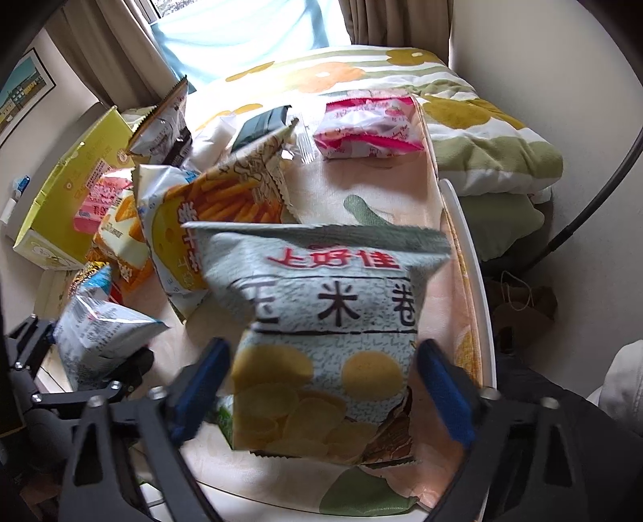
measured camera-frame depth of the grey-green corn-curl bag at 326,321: 6.5 cm
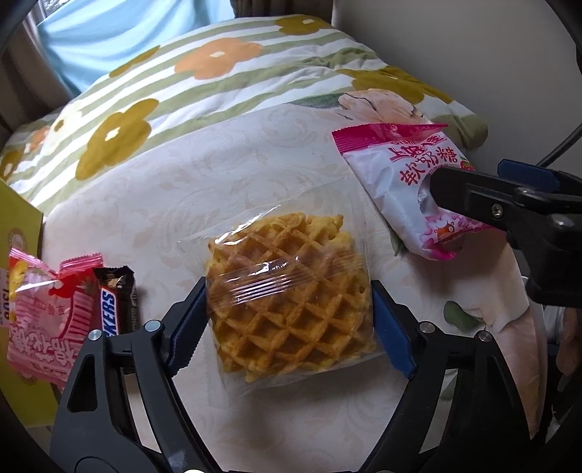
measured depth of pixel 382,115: 17.7 cm
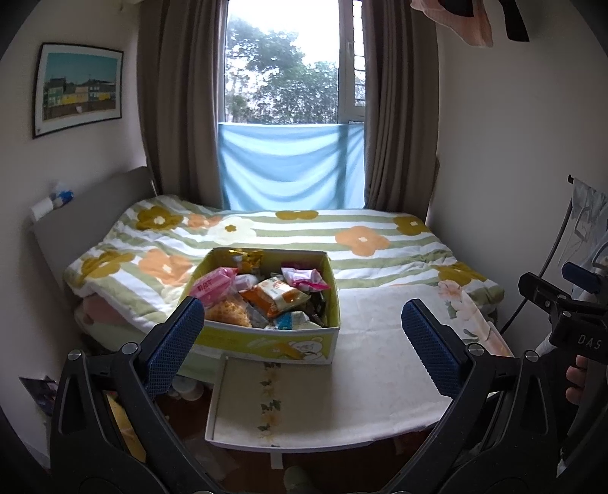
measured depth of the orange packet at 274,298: 43.4 cm
